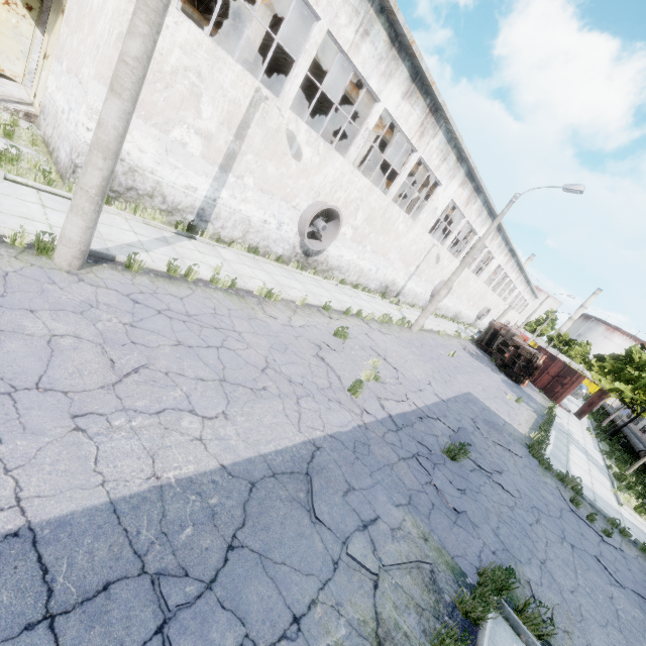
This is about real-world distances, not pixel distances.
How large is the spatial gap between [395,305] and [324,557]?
2120 cm

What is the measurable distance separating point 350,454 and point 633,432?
39.4 meters

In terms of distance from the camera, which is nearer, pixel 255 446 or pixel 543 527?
pixel 255 446

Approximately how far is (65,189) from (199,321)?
5.72 metres

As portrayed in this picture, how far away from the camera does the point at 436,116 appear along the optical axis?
1598 centimetres

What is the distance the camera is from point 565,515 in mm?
9078

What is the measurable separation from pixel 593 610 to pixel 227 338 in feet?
29.0

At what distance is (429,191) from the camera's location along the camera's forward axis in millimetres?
23875

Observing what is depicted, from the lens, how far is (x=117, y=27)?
7680 mm

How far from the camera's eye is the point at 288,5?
11.9 metres

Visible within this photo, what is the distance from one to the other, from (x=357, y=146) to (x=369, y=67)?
9.07ft

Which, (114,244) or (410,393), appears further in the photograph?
(410,393)

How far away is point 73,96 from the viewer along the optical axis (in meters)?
9.43

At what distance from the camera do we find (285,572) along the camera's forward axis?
11.8 ft

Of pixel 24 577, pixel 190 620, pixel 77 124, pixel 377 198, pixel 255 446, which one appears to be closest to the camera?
pixel 24 577

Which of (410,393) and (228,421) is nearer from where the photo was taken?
(228,421)

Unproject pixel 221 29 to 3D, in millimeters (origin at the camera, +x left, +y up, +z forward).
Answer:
(7346, 21234, 23391)

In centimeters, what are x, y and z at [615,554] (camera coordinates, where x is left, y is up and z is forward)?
(-786, -623, 869)

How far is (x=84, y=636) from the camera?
2.41 metres

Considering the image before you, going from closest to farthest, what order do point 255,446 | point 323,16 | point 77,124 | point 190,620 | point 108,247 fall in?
point 190,620 → point 255,446 → point 108,247 → point 77,124 → point 323,16

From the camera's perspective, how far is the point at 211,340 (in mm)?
6648

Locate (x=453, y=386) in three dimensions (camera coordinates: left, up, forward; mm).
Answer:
(-5685, -2744, 14047)

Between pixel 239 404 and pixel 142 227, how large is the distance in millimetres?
7216
